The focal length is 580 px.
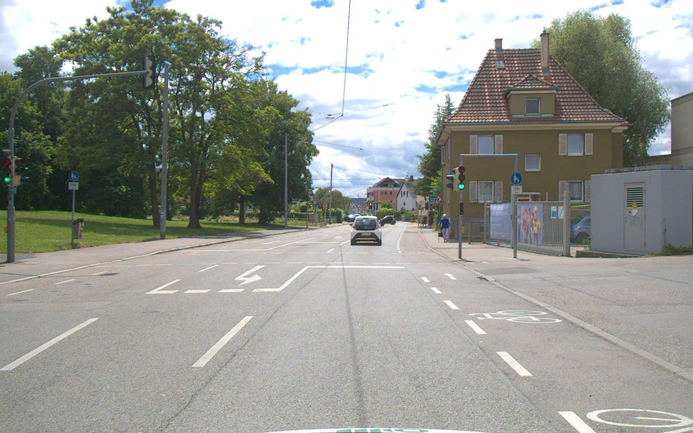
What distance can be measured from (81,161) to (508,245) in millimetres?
30245

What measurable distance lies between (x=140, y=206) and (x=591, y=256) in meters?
64.9

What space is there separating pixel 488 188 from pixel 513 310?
1090 inches

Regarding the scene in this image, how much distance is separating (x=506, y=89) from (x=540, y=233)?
1662 centimetres

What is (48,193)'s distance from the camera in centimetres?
6690

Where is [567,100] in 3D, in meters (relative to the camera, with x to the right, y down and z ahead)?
(13.76, -6.87, 37.23)

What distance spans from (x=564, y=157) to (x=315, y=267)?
917 inches

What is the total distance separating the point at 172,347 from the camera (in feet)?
22.8

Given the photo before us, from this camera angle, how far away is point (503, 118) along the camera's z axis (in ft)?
119

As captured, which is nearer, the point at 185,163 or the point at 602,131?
the point at 602,131

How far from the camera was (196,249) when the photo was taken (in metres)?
29.9

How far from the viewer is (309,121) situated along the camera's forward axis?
7520cm

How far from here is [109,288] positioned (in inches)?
545

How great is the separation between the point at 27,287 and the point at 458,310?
37.2 ft

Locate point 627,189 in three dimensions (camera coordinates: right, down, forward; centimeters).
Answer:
(933, -74, 1973)

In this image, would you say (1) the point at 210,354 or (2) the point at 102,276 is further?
(2) the point at 102,276

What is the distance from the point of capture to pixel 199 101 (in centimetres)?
4402

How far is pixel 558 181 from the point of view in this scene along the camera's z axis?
35.5 meters

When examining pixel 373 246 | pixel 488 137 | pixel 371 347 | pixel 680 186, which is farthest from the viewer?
pixel 488 137

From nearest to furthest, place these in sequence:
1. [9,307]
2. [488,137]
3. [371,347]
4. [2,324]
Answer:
1. [371,347]
2. [2,324]
3. [9,307]
4. [488,137]

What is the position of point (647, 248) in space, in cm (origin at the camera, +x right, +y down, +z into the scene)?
(963, 111, 1901)

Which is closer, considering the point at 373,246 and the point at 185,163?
the point at 373,246

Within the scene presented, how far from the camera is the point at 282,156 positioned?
2609 inches
